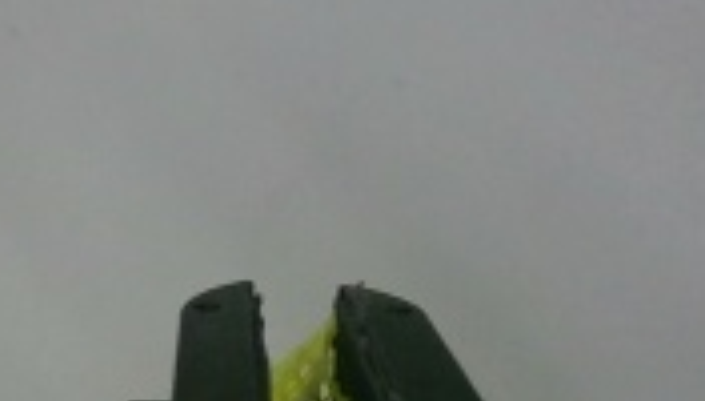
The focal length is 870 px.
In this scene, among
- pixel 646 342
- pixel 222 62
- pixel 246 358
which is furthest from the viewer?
pixel 222 62

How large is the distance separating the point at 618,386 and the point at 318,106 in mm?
84

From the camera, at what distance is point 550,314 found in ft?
0.563

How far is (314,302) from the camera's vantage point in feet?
0.559

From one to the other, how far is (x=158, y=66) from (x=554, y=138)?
0.088 metres

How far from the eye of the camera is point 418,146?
0.626 ft

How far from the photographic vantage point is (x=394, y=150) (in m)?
0.190

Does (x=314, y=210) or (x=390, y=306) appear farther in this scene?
(x=314, y=210)

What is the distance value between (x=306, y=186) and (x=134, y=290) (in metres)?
0.042

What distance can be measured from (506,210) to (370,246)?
0.029 meters

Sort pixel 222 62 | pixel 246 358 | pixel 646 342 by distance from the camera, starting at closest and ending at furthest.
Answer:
pixel 246 358 < pixel 646 342 < pixel 222 62

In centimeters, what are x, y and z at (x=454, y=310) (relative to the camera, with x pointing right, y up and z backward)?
(1.9, -2.1, -17.1)

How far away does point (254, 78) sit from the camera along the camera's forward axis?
19.9 centimetres

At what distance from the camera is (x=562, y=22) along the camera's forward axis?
210 mm

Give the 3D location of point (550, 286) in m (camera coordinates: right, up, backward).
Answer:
(0.038, -0.017, -0.175)

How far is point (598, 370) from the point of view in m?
0.166

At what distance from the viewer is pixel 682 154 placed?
7.59 inches

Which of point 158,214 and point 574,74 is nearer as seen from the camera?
point 158,214

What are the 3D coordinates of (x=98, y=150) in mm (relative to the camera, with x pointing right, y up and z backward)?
(-56, 11, -187)

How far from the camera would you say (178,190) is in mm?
183

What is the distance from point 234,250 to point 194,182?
19 millimetres

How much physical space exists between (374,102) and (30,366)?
92 mm

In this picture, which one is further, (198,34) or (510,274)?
(198,34)
